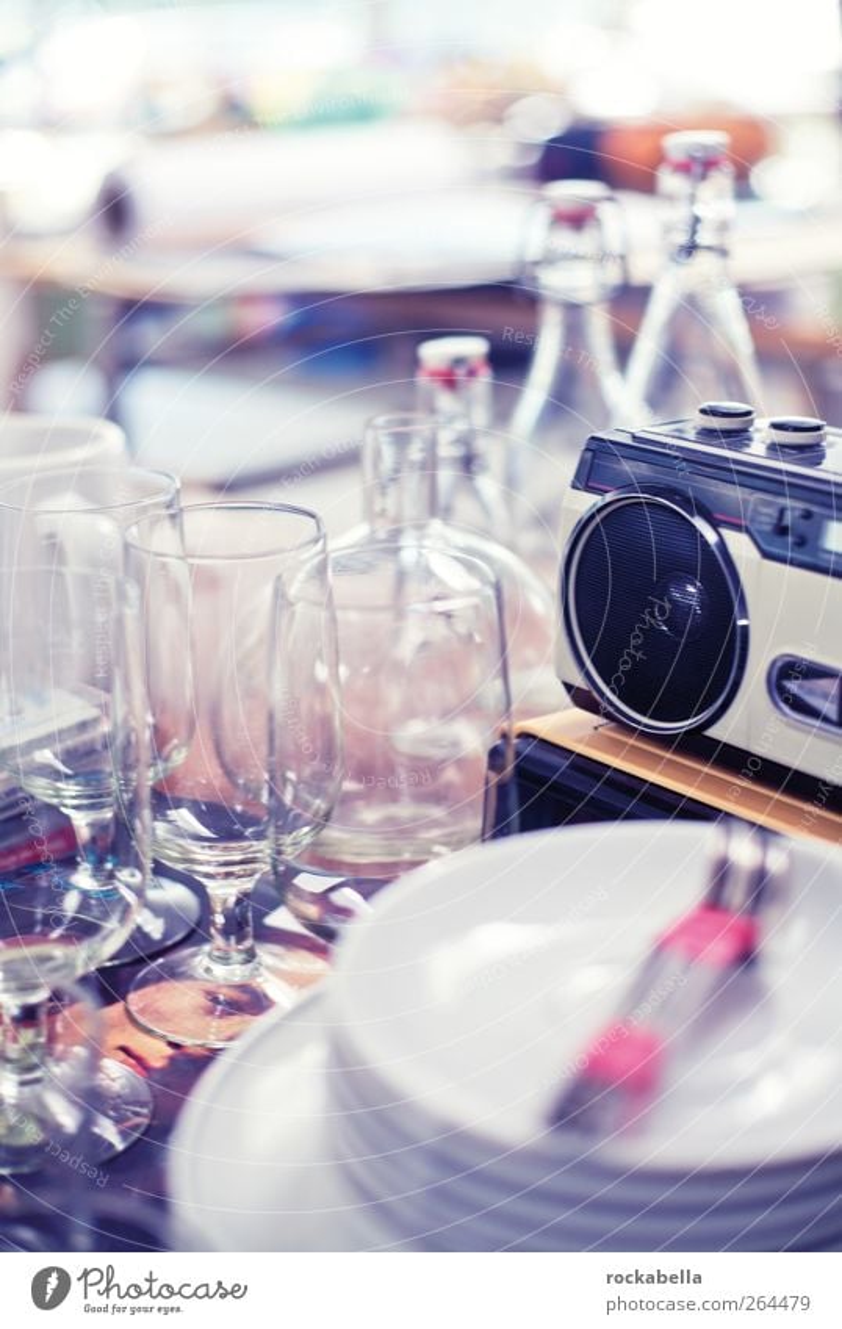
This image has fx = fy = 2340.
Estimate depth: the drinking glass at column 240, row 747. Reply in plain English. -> Around 766 millimeters.
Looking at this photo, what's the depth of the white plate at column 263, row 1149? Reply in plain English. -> 689 millimeters or so.
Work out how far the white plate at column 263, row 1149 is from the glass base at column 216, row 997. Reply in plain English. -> roughly 90 millimeters
